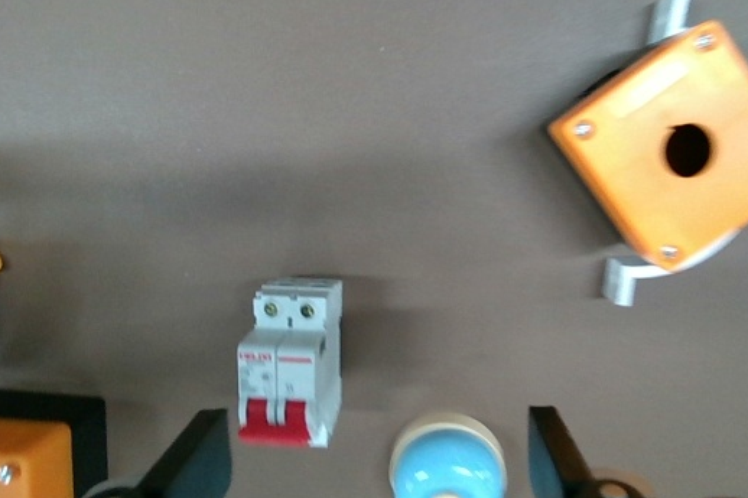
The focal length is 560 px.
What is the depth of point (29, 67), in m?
0.299
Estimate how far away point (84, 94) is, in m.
0.300
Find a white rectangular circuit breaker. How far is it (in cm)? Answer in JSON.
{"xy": [290, 352], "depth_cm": 24.8}
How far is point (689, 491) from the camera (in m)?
0.313
